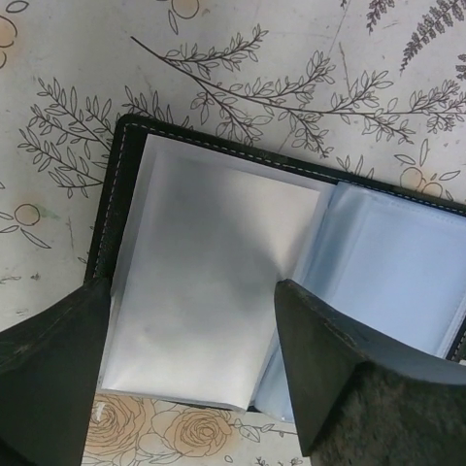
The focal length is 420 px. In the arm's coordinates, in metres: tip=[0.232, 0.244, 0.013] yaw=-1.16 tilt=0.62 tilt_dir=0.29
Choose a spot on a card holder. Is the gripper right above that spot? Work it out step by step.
Card holder: at (222, 217)
Where the gripper would land: (191, 285)
Error right in the picture ≈ 0.011 m
Error up in the picture ≈ 0.025 m
Picture right, in the arm's axes = (cos(yaw), sin(yaw)) = (cos(-1.16), sin(-1.16)) = (0.399, -0.917)
Picture up, in the arm's axes = (-sin(yaw), cos(yaw)) = (0.917, 0.399)
Move = error right · picture right + error up · picture up = 0.011 · (0.399, -0.917) + 0.025 · (0.917, 0.399) = (0.027, 0.000) m
New position = tip + move = (0.232, 0.244) + (0.027, 0.000) = (0.259, 0.244) m
Distance to move = √(0.027² + 0.000²) = 0.027 m
Lined up (within 0.02 m)? 0.027 ≥ 0.02, so no
